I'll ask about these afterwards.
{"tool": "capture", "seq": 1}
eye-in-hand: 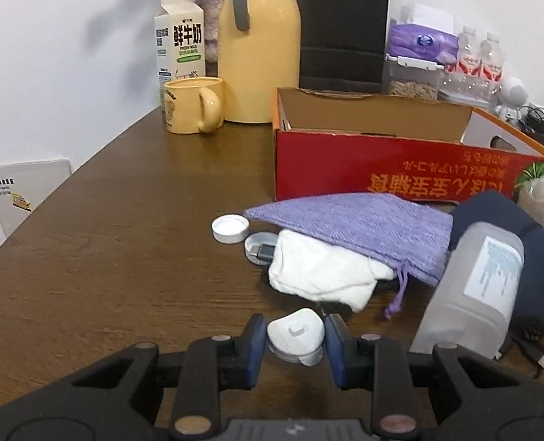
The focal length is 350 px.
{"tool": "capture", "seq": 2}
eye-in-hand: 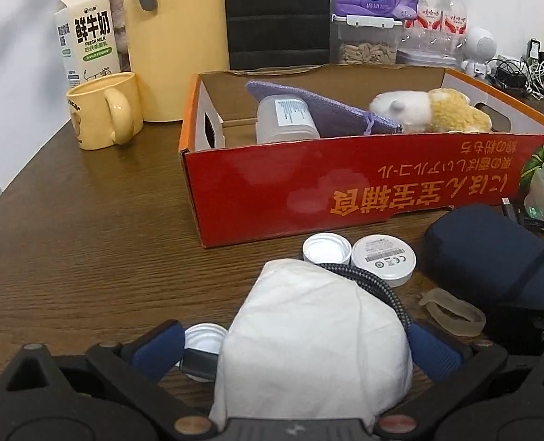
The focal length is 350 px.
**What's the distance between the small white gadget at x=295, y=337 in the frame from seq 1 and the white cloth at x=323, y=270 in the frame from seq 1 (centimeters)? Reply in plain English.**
The distance separating the small white gadget at x=295, y=337 in the frame from seq 1 and the white cloth at x=323, y=270 in the frame from seq 1 is roughly 7.1 cm.

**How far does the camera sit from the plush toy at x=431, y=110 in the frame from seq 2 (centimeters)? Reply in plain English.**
In camera coordinates, the plush toy at x=431, y=110 in the frame from seq 2 has a depth of 33.2 cm.

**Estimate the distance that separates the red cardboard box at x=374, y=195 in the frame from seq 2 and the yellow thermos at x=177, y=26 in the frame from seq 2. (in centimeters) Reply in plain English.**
The red cardboard box at x=374, y=195 in the frame from seq 2 and the yellow thermos at x=177, y=26 in the frame from seq 2 are 32.3 cm apart.

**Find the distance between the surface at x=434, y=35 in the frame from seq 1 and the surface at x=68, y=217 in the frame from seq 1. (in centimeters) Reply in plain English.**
The actual distance between the surface at x=434, y=35 in the frame from seq 1 and the surface at x=68, y=217 in the frame from seq 1 is close to 66.3 cm.

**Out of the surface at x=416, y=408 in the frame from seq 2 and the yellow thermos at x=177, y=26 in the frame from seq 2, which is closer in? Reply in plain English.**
Checking the surface at x=416, y=408 in the frame from seq 2 against the yellow thermos at x=177, y=26 in the frame from seq 2, the one with less depth is the surface at x=416, y=408 in the frame from seq 2.

